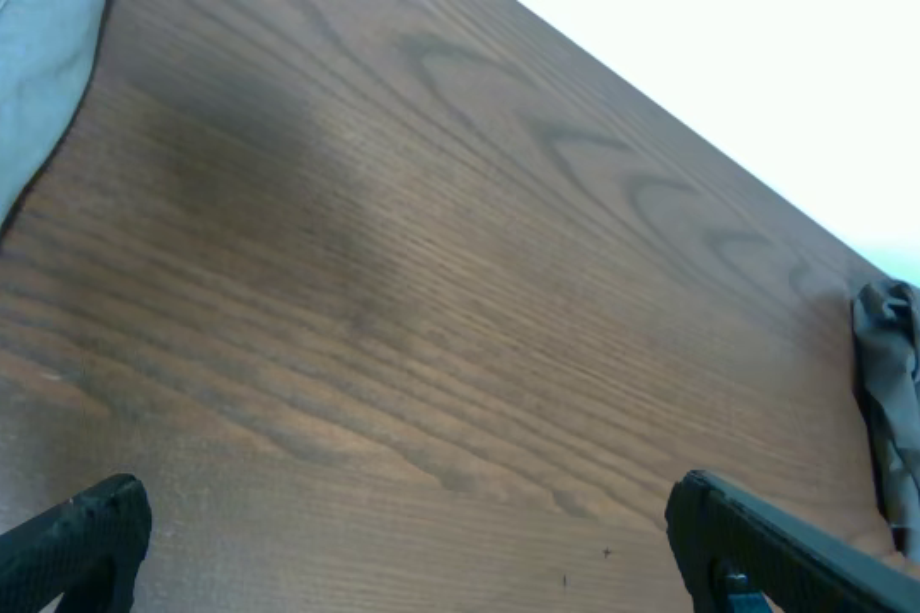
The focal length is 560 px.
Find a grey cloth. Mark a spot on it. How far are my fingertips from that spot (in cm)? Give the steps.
Where the fingertips would meet: pixel (407, 502), depth ≈ 9.5 cm
Grey cloth: pixel (902, 315), depth ≈ 55.9 cm
Ahead = object depth - fingertip depth = 55.9 - 9.5 = 46.4 cm
Right of the fingertips ≈ 50.0 cm
Down from the fingertips ≈ -2.5 cm
Distance = sqrt(ahead^2 + right^2 + down^2) = sqrt(46.4^2 + 50.0^2 + (-2.5)^2) = 68.3 cm
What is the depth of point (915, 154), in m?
0.484
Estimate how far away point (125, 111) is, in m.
0.248
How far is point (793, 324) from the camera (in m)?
0.536
